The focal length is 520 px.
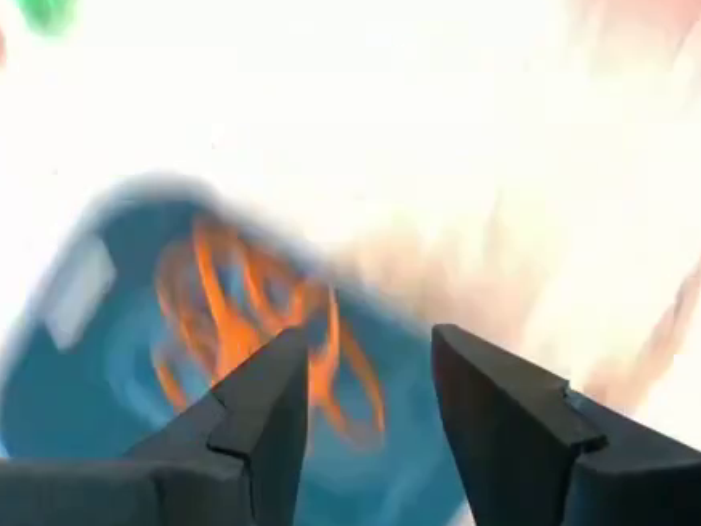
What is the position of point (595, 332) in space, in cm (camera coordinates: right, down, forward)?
(9.7, 2.8, 21.1)

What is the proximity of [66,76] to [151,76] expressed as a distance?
0.04m

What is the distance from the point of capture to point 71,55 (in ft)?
0.68

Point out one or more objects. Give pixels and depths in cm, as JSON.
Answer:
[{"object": "small round blue-teal basket", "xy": [106, 388], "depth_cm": 20.6}]

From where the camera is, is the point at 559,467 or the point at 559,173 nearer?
the point at 559,467

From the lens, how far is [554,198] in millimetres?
211

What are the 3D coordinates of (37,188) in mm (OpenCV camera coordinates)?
(-130, -31, 207)

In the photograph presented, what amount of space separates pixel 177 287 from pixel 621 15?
0.686ft

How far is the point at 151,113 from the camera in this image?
208 mm

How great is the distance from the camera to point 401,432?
209 mm

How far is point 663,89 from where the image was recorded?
21.2 centimetres

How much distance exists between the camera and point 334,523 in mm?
207

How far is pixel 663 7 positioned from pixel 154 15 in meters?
0.20

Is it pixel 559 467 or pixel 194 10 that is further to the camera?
pixel 194 10

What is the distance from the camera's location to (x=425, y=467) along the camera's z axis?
0.21 metres

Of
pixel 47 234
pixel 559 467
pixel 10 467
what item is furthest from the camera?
pixel 47 234

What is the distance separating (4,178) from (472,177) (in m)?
0.19

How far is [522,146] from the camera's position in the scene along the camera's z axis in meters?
0.21
